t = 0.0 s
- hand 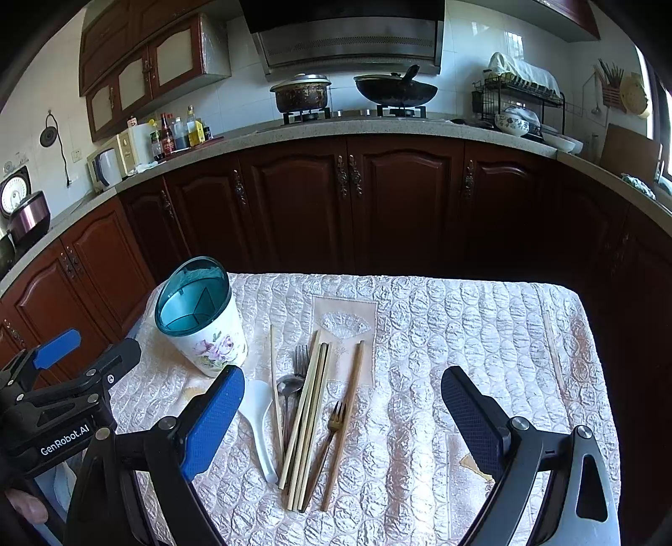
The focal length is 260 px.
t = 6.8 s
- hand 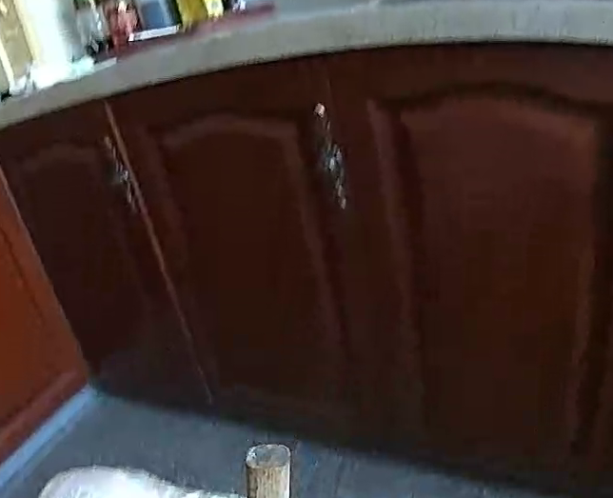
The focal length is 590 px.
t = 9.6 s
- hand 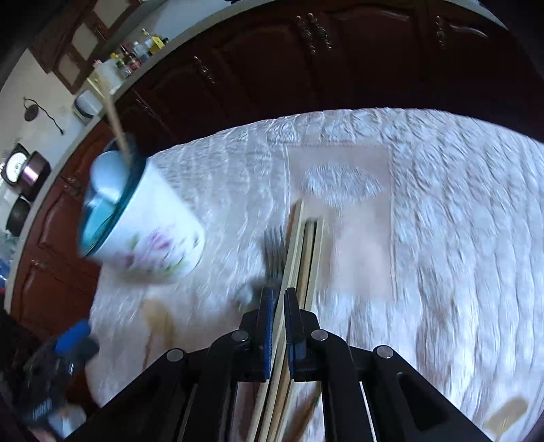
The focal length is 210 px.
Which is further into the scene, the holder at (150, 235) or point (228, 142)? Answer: Point (228, 142)
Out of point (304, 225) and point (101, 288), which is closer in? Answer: Point (304, 225)
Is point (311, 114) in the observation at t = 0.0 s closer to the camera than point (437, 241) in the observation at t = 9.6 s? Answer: No
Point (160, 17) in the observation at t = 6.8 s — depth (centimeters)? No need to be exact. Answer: 116 cm
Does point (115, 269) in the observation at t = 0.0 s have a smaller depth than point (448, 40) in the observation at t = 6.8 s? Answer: No
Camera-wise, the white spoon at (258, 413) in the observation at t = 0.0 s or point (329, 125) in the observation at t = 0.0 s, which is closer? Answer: The white spoon at (258, 413) in the observation at t = 0.0 s
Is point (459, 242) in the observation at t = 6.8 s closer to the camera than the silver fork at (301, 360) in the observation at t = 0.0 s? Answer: No
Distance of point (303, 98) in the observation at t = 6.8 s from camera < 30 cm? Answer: No
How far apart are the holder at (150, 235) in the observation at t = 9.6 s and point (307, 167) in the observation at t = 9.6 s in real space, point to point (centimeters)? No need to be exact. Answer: 14 cm
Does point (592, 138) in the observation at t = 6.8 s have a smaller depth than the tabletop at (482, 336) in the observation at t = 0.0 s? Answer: No
